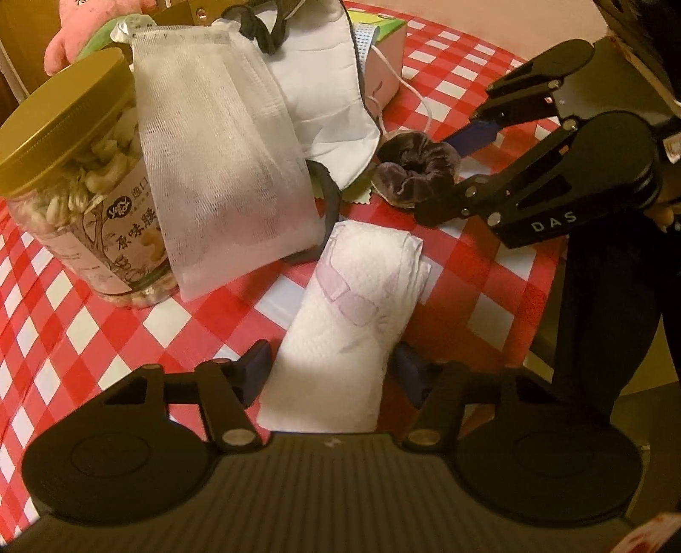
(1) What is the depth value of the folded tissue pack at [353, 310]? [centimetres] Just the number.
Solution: 15.3
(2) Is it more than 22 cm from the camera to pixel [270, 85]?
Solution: no
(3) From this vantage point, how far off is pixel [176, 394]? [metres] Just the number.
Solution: 0.081
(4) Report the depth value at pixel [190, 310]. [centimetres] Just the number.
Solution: 18.1
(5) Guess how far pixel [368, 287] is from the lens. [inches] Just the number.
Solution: 6.2
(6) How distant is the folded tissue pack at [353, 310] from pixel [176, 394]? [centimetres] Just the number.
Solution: 9.3
